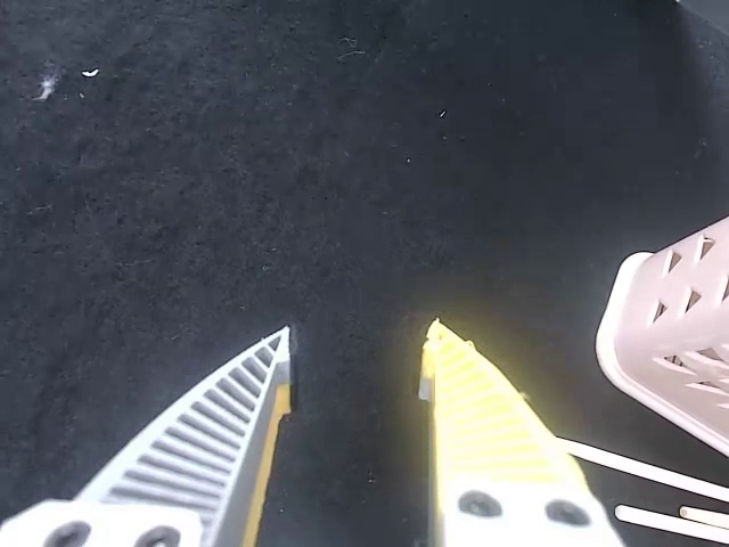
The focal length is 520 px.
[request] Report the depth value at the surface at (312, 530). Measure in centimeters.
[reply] Maybe 17.5cm.
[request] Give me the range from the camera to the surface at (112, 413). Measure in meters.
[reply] Depth: 0.173m.
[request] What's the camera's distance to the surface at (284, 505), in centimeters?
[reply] It's 17.6cm away.
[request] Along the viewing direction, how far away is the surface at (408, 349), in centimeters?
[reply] Looks like 20.3cm.
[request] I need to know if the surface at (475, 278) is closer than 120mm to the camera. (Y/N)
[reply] N
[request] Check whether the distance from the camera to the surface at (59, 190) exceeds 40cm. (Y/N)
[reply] N
